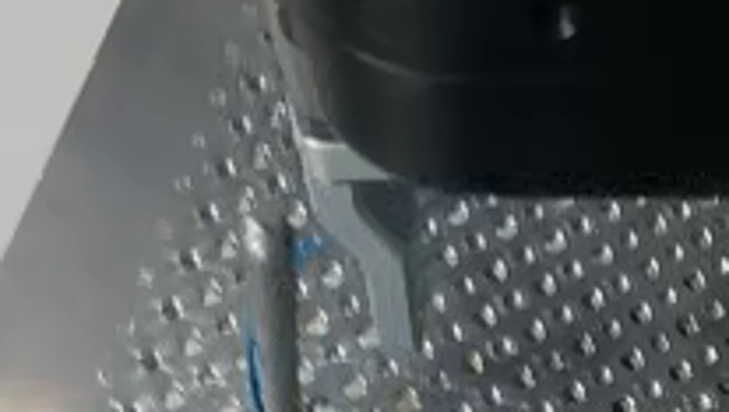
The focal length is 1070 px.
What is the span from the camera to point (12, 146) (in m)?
0.435

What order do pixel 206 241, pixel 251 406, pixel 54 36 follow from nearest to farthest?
pixel 251 406 → pixel 206 241 → pixel 54 36

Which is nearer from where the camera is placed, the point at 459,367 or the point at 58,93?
the point at 459,367

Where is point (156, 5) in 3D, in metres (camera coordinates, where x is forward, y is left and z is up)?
(0.467, 0.084, 0.082)

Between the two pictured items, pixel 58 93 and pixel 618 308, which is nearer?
pixel 618 308

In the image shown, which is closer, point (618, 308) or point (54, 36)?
point (618, 308)

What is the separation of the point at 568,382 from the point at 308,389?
0.098 metres

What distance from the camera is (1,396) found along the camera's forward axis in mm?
389

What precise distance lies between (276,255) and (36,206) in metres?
0.198

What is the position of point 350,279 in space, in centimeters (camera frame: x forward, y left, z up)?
(41.4, 0.5, -2.8)

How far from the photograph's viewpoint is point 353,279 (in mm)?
414

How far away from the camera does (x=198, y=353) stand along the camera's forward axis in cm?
39.9

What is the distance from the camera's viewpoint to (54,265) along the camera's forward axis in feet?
1.353

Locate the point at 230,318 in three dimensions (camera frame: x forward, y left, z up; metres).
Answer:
(0.406, 0.049, -0.042)

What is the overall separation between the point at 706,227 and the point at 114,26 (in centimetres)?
25.5

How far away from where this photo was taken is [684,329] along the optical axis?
416 millimetres

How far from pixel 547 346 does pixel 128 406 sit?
0.154m

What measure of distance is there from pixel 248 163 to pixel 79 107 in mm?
68

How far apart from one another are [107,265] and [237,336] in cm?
5.5

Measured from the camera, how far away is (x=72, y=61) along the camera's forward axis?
0.454 meters

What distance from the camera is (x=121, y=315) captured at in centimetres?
40.5

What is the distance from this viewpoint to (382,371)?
1.310 feet

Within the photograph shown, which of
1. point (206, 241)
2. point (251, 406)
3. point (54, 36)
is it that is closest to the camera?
point (251, 406)
